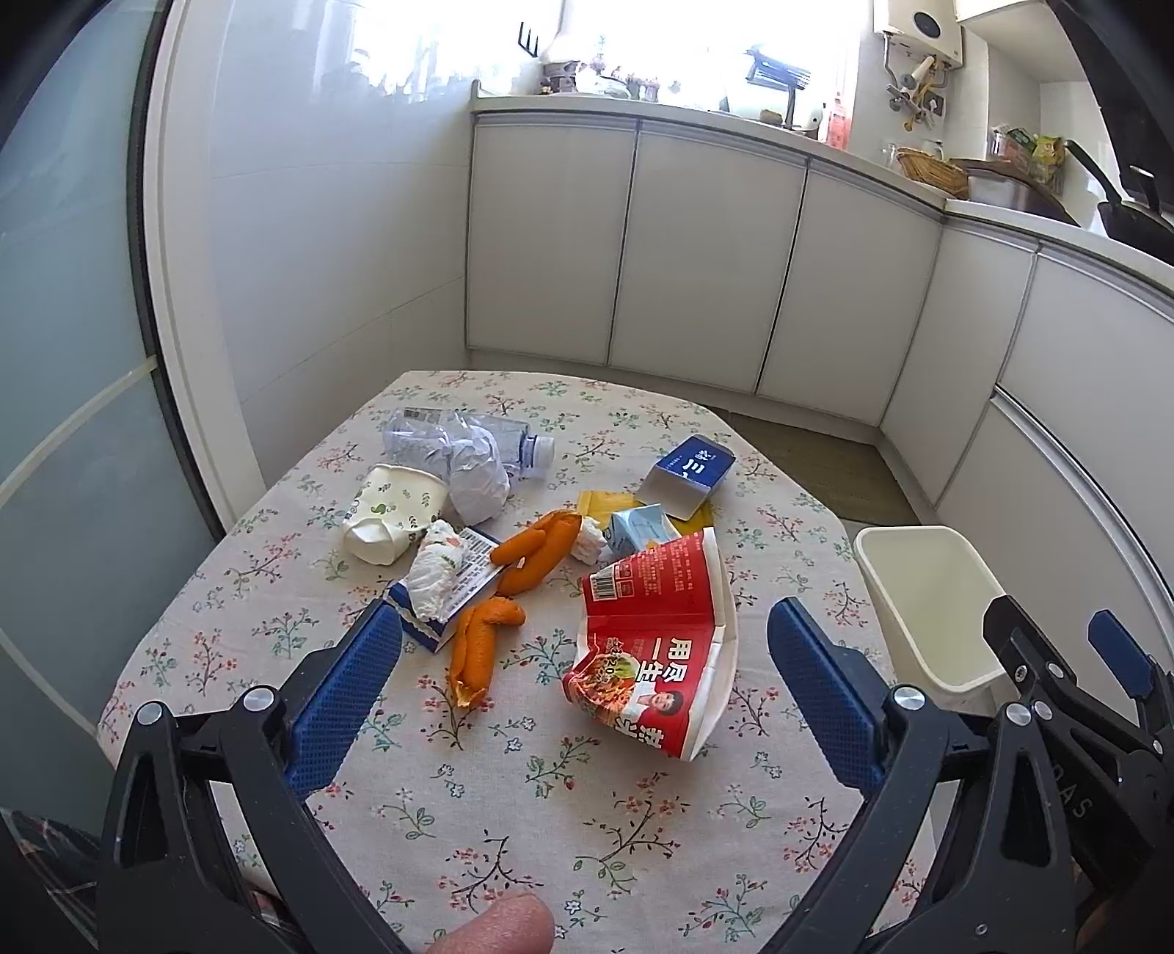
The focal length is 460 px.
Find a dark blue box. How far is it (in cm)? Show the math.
Pixel: (690, 474)
Edges: (662, 457), (711, 494)
Span in the image = √((711 - 662)² + (494 - 457)²) = 61 px
Physical span ≈ 5.8 cm
Depth = focal length × physical span / span in the image = 460 × 5.8 / 61 = 43.7 cm
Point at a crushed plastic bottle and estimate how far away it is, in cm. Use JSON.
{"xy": [470, 441], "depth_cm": 37.9}
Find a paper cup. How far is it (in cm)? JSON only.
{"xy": [393, 514], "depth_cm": 36.4}
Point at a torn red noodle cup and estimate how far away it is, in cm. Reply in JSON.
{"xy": [654, 646], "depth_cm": 26.7}
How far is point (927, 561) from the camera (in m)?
0.48
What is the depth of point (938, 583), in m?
0.48
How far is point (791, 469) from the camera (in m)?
1.03
